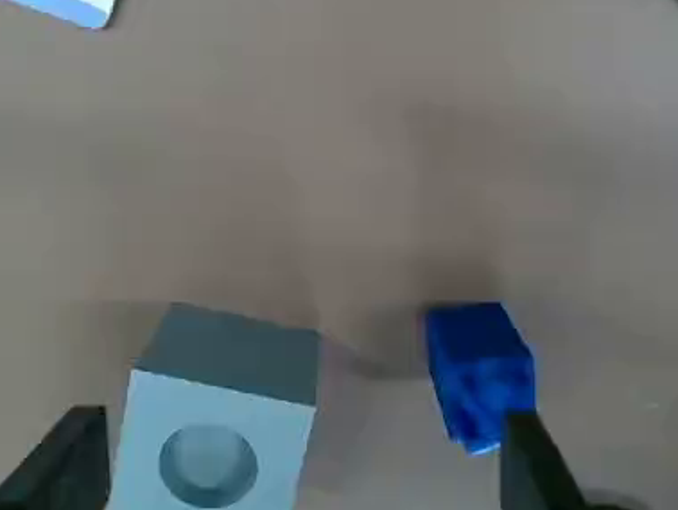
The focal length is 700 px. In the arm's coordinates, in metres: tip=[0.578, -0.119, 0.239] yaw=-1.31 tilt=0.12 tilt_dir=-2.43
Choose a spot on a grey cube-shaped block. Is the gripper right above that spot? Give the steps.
Grey cube-shaped block: pixel (225, 383)
Spot straight below the gripper: (316, 186)
Offset right in the picture ≈ -0.044 m
Offset up in the picture ≈ -0.081 m
Picture right, in the arm's axes = (cos(yaw), sin(yaw)) = (cos(-1.31), sin(-1.31)) = (0.258, -0.966)
Picture up, in the arm's axes = (-sin(yaw), cos(yaw)) = (0.966, 0.258)
Move = offset right × picture right + offset up × picture up = -0.044 × (0.258, -0.966) + (-0.081) × (0.966, 0.258) = (-0.090, 0.022) m
Target = tip + move = (0.578, -0.119) + (-0.090, 0.022) = (0.488, -0.097) m
Length of the move = √((-0.090)² + 0.022²) = 0.093 m
Lined up (within 0.02 m)? 0.093 ≥ 0.02, so no
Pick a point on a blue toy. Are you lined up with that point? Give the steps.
Blue toy: pixel (479, 356)
Spot straight below the gripper: (316, 186)
Offset right in the picture ≈ 0.083 m
Offset up in the picture ≈ -0.077 m
Picture right, in the arm's axes = (cos(yaw), sin(yaw)) = (cos(-1.31), sin(-1.31)) = (0.258, -0.966)
Picture up, in the arm's axes = (-sin(yaw), cos(yaw)) = (0.966, 0.258)
Move = offset right × picture right + offset up × picture up = 0.083 × (0.258, -0.966) + (-0.077) × (0.966, 0.258) = (-0.053, -0.100) m
Target = tip + move = (0.578, -0.119) + (-0.053, -0.100) = (0.525, -0.219) m
Length of the move = √((-0.053)² + (-0.100)²) = 0.113 m
Lined up (within 0.02 m)? 0.113 ≥ 0.02, so no
